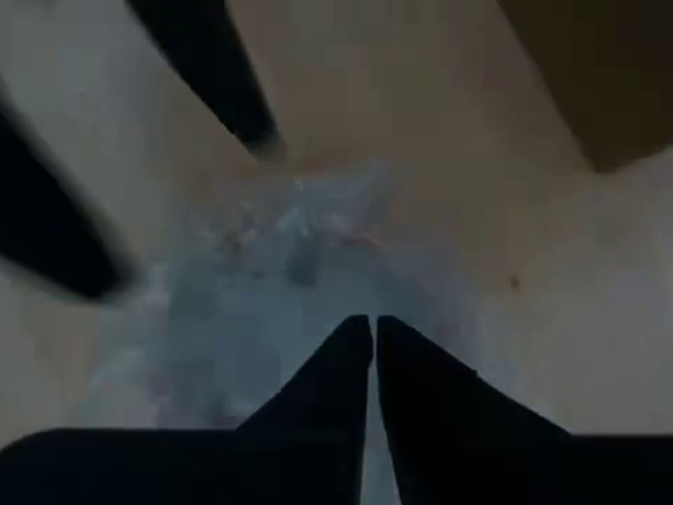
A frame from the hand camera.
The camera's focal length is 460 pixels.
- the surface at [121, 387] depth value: 22.4 cm
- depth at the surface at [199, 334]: 22.8 cm
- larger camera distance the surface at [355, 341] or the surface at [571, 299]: The surface at [571, 299]
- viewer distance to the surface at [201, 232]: 23.3 cm
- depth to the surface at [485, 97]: 24.3 cm
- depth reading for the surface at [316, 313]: 22.9 cm
